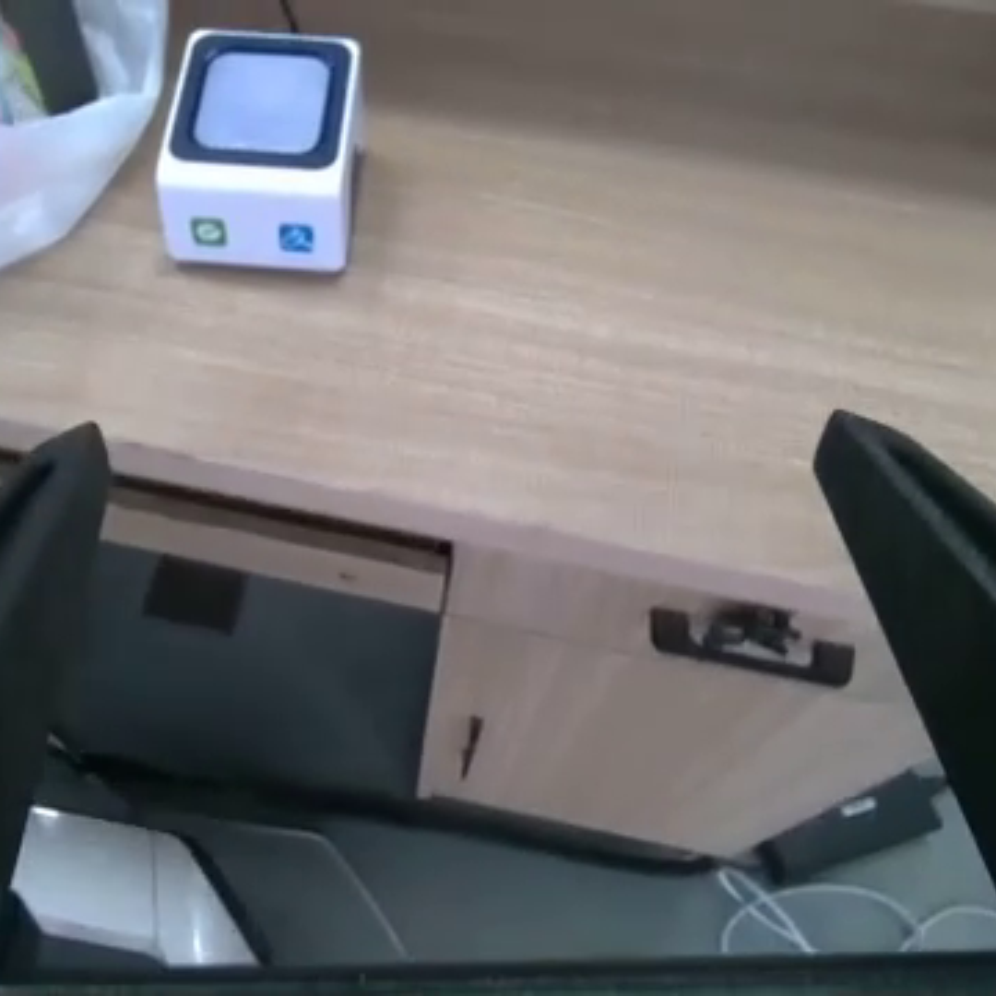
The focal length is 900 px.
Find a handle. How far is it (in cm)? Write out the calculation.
Pixel: (742, 626)
Edge pixels: (652, 619), (853, 657)
Size in the image = √((853 - 652)² + (657 - 619)²) = 205 px
Actual size ≈ 10.5 cm
Depth = focal length × actual size / size in the image = 900 × 10.5 / 205 = 46.1 cm
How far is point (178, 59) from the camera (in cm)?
57.1
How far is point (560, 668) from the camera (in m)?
0.594
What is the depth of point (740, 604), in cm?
44.0
